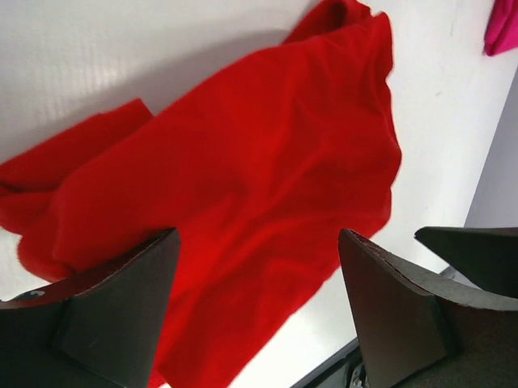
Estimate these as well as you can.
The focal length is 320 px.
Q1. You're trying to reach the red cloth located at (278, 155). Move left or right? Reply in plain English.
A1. Going by the photo, right.

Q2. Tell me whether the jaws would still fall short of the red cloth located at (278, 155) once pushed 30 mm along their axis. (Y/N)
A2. Y

